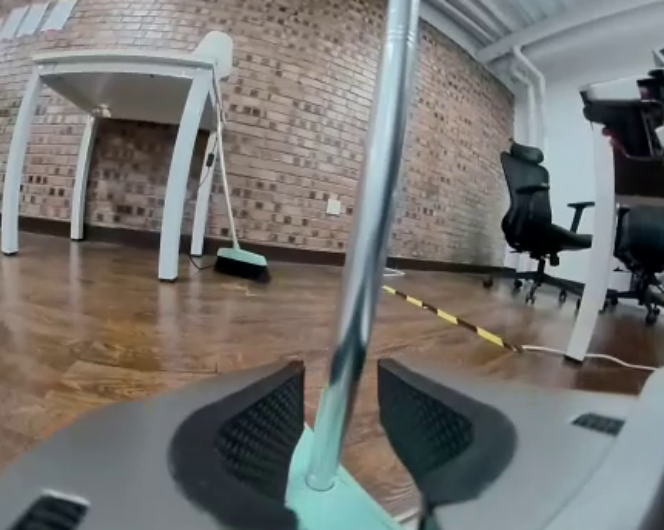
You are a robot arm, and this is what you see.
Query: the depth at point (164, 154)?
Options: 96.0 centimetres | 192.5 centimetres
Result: 96.0 centimetres
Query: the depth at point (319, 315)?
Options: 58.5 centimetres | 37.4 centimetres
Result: 58.5 centimetres
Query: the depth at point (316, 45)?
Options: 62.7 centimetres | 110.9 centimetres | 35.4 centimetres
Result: 110.9 centimetres
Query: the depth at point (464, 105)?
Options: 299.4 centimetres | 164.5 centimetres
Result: 164.5 centimetres
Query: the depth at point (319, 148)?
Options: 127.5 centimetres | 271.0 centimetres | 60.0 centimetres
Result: 127.5 centimetres
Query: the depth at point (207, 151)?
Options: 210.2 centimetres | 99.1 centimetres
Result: 99.1 centimetres
